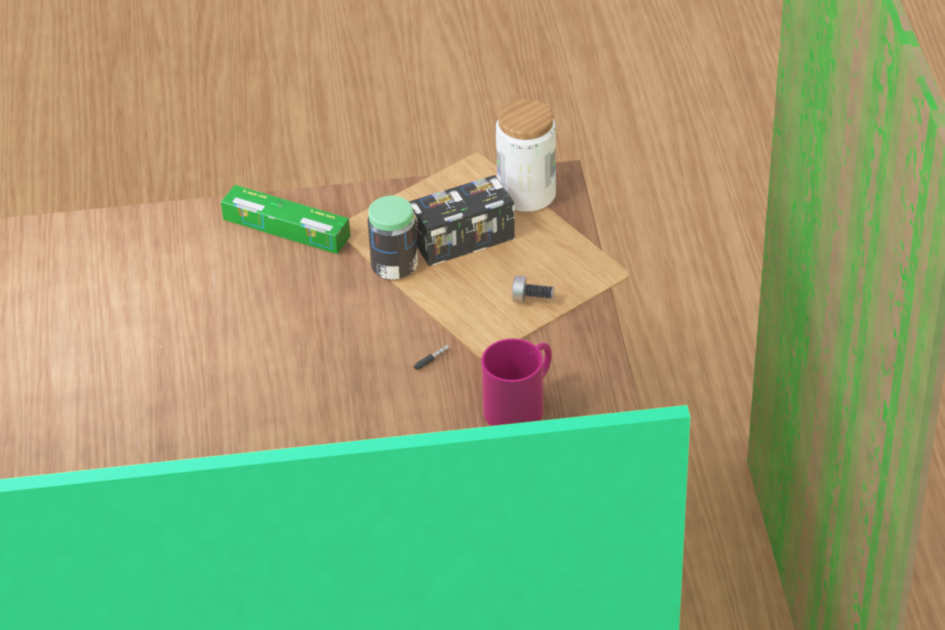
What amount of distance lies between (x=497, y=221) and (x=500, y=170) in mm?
90

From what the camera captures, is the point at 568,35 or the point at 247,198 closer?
the point at 247,198

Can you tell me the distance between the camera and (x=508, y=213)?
3374mm

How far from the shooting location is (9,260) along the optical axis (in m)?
3.42

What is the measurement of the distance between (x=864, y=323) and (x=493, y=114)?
180.5cm

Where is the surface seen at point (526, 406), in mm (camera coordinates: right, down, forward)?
(71, 121, 3107)

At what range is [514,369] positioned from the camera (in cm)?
316.5

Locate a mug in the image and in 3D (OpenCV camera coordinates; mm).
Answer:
(514, 381), at (55, 88, 3070)

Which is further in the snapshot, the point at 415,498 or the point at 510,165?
the point at 510,165

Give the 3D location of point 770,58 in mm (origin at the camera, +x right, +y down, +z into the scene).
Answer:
(624, -537, 4902)

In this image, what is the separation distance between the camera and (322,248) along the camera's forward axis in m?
3.40

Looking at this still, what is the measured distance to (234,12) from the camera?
5.07m

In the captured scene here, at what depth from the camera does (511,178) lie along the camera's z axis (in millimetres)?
3413

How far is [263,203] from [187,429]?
0.43 m

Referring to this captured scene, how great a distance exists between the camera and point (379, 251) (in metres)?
3.32

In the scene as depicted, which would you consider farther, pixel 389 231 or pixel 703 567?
pixel 703 567

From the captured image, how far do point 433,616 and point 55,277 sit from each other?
80.3cm

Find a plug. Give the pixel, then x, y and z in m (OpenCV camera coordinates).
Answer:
(430,358), at (-0.059, 0.060, 3.232)

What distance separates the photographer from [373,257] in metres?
3.34
